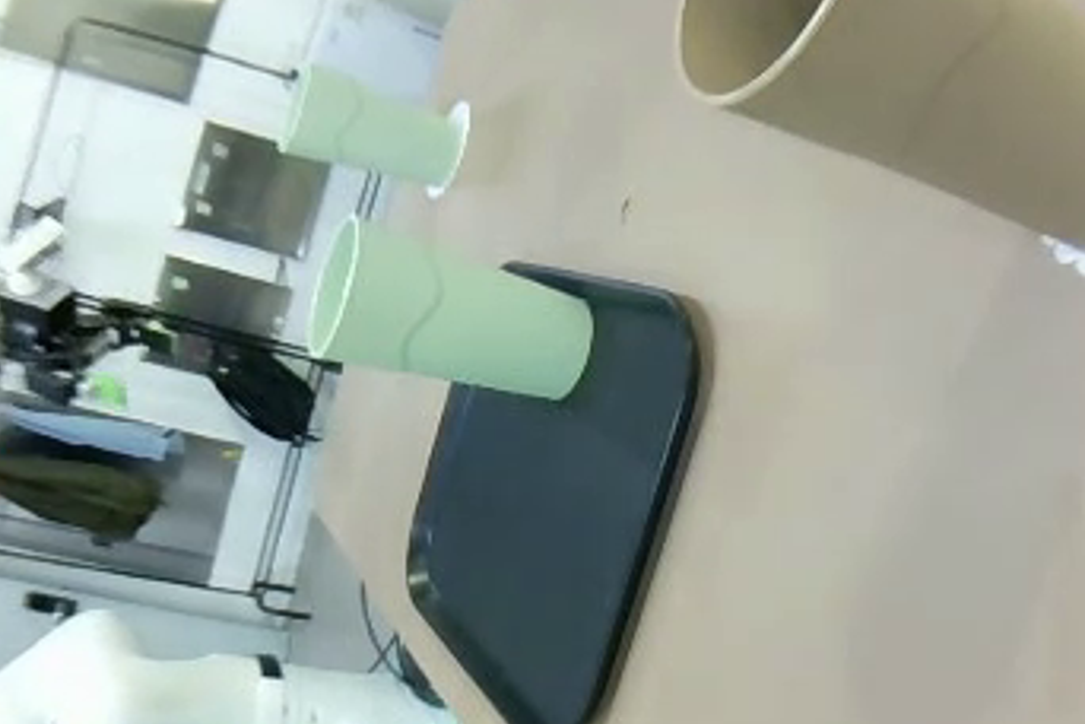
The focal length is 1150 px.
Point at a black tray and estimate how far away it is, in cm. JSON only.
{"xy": [556, 503], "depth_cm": 69.2}
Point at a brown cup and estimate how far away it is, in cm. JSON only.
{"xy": [921, 39], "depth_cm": 27.2}
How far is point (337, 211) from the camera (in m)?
4.337
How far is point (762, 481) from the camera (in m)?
0.516
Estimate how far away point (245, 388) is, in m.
4.193
